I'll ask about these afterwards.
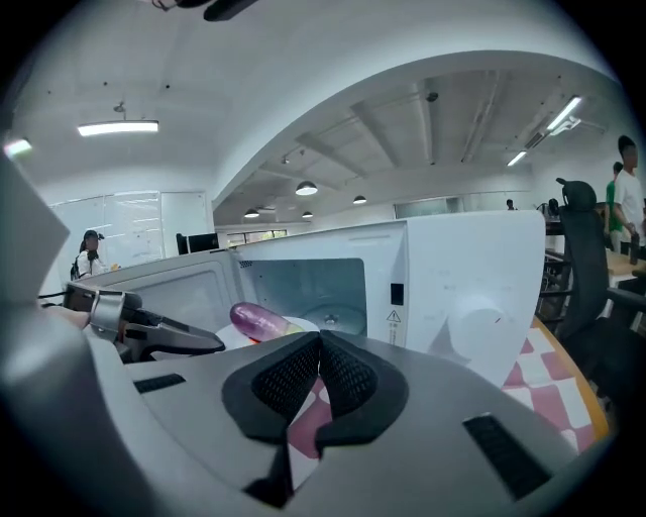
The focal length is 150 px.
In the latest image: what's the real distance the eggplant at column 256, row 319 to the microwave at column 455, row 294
About 0.223 m.
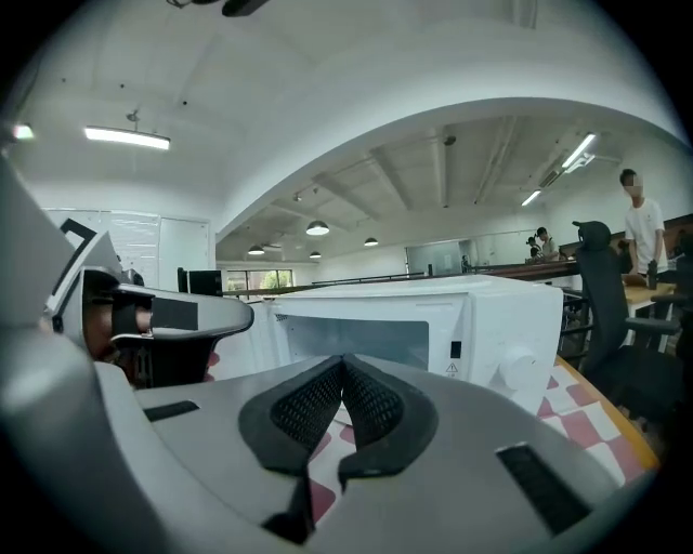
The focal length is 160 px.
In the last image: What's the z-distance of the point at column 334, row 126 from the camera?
About 1.248 m.
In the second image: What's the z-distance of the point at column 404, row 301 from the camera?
About 0.190 m.
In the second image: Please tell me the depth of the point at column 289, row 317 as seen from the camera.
About 0.353 m.
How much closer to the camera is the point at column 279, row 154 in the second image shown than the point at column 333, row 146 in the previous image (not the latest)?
2.195 m.
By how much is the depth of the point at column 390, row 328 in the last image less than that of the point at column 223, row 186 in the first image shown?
2.024 m.
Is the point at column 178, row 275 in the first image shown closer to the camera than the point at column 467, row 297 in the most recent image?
No.
